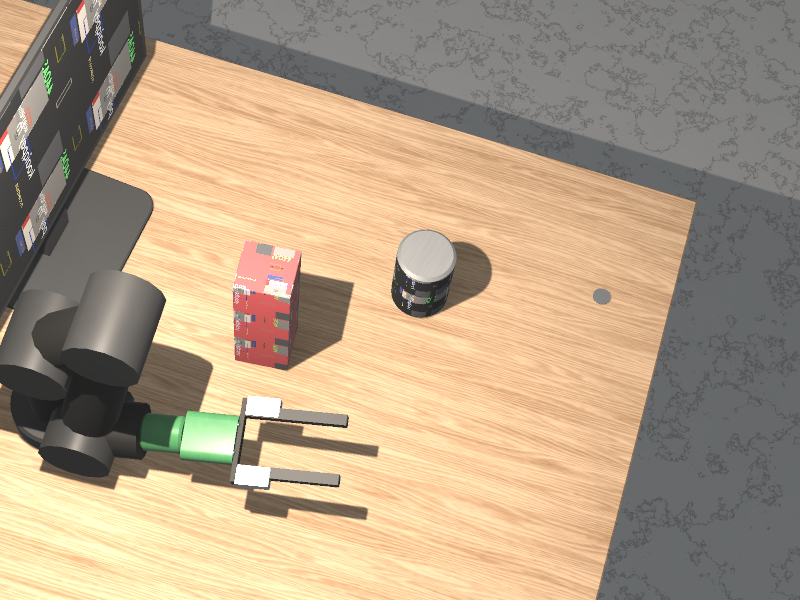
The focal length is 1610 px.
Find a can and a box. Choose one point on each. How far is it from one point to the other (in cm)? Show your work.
Can: pixel (423, 273), depth ~ 198.7 cm
Box: pixel (266, 304), depth ~ 187.5 cm
Gap in the image plane ~ 18.8 cm
Depth gap = 198.7 - 187.5 = 11.2 cm
Distance = sqrt(gap in the image plane**2 + depth gap**2) = sqrt(18.8**2 + 11.2**2) = 21.9 cm
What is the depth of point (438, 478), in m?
1.99
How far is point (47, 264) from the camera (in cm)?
206.3
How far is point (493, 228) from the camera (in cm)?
215.0
